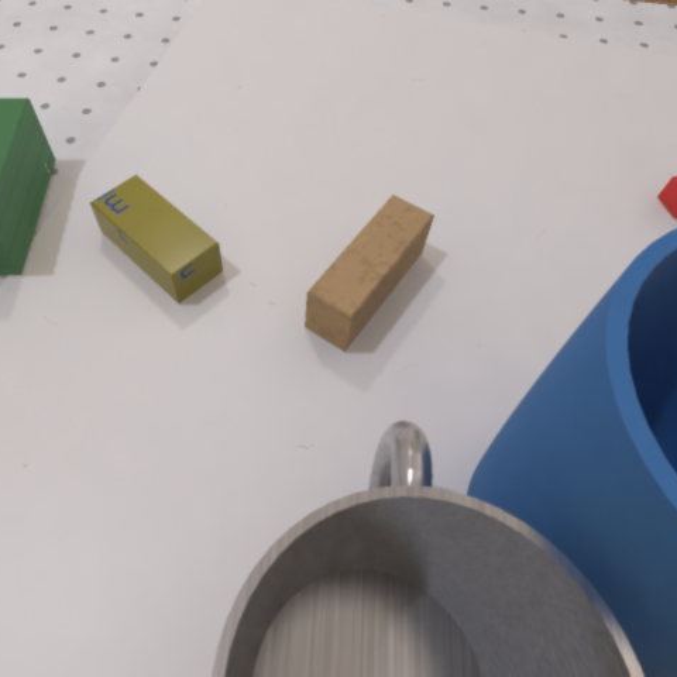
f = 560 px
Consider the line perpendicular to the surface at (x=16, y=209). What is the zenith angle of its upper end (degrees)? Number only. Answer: 90
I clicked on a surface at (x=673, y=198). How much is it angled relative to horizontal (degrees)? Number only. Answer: 90
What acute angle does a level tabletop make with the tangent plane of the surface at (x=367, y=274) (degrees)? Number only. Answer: 0
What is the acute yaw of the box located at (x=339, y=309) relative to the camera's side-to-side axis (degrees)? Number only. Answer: 57
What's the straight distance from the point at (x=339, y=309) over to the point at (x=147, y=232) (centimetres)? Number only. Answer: 9.4
